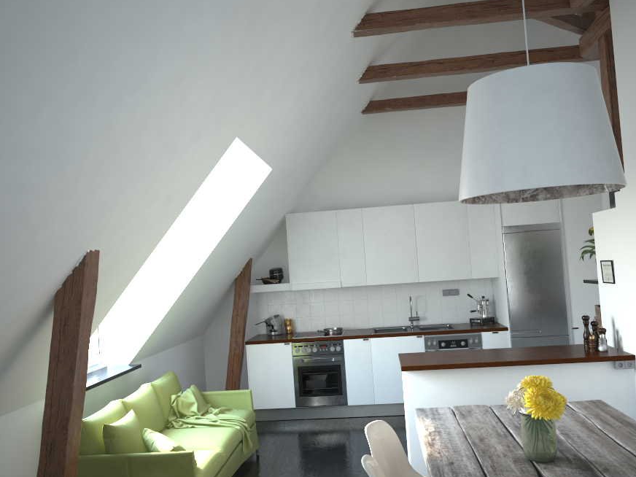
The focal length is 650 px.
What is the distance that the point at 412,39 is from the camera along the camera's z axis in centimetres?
751

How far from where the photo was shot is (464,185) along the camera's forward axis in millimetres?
2830

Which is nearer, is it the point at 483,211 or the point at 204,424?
the point at 204,424

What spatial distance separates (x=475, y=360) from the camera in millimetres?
4929

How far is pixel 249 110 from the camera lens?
4093 millimetres

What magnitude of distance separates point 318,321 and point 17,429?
4.51 metres

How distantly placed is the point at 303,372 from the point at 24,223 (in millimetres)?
5056

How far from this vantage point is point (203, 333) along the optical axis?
814cm

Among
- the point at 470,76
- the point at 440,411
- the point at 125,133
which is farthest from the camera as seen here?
the point at 470,76

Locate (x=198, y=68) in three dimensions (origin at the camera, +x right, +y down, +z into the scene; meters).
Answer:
(-0.57, -0.81, 3.05)

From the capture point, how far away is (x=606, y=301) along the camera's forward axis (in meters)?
5.25

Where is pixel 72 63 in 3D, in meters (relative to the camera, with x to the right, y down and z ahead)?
(-0.83, -0.59, 2.18)

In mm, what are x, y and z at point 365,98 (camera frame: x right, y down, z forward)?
(528, -1578, 7293)

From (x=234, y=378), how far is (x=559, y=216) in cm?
406

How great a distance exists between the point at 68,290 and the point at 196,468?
5.22 ft

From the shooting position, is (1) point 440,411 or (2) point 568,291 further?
(2) point 568,291

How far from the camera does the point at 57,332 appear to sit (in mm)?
3287

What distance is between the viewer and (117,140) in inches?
111

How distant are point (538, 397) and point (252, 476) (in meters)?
3.25

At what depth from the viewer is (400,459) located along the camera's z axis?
373 centimetres

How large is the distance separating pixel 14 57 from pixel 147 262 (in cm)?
392

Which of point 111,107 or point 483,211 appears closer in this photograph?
point 111,107

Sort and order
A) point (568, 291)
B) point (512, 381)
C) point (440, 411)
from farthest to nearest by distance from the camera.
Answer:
point (568, 291)
point (512, 381)
point (440, 411)
